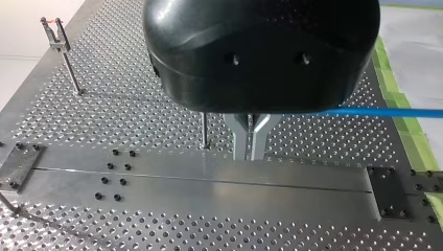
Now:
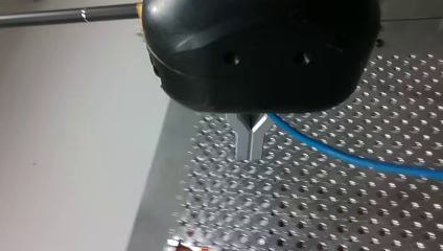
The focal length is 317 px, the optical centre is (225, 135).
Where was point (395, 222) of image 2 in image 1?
out of view
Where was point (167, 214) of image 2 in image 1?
out of view
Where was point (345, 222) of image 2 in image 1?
out of view
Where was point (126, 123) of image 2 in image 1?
out of view
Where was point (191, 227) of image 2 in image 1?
out of view
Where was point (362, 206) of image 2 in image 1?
out of view
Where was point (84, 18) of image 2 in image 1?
out of view
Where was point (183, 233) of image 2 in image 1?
out of view
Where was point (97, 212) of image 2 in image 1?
out of view
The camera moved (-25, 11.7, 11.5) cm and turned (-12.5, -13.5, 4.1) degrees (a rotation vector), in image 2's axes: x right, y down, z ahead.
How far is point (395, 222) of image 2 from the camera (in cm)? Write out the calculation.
In image 1: out of view, so can't triangulate
Depth ≈ 32.2 cm
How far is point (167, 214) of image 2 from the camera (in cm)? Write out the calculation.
In image 1: out of view, so can't triangulate
Depth ≈ 36.8 cm
